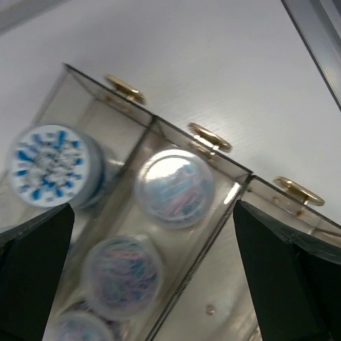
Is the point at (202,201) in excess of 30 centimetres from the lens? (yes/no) no
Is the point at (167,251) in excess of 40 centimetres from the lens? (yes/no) no
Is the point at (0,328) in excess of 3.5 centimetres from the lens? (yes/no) yes
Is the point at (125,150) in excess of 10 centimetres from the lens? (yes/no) yes
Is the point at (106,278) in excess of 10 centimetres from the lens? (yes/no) yes
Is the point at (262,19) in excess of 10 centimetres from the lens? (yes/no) yes
